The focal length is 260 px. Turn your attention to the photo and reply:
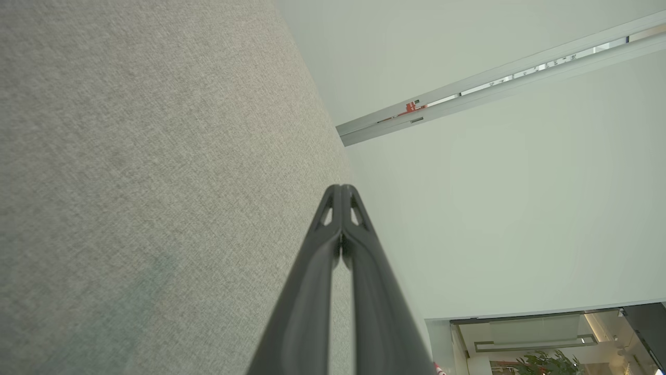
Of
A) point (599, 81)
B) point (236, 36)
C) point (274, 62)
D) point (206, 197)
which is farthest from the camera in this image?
point (599, 81)

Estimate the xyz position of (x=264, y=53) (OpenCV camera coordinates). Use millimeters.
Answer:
(-77, -140, 283)

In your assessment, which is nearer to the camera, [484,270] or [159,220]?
[159,220]

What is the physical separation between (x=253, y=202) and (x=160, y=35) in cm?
13.4

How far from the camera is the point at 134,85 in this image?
0.146 metres

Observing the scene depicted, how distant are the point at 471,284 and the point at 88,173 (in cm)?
119.7

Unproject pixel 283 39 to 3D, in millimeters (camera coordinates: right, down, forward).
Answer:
(-67, -190, 344)

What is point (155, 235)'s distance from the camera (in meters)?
0.138

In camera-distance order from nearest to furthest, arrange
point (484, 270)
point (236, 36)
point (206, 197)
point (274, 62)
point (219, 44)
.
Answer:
point (206, 197) → point (219, 44) → point (236, 36) → point (274, 62) → point (484, 270)

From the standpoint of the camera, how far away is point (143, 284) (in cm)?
12.8

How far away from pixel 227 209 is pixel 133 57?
110mm

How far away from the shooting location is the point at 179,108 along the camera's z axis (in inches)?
6.61

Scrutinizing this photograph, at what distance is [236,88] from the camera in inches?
8.77

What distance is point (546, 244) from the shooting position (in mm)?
842

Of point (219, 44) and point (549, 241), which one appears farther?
point (549, 241)

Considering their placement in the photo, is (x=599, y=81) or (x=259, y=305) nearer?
(x=259, y=305)

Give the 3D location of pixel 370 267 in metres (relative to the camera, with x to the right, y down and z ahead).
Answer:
(0.010, 0.023, 0.066)

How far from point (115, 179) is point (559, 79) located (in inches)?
32.97

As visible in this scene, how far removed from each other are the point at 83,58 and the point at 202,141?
2.91 inches

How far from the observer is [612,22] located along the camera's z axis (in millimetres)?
503

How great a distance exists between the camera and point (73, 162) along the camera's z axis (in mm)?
113

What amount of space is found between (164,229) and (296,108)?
0.213 metres

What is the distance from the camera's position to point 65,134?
0.112 metres
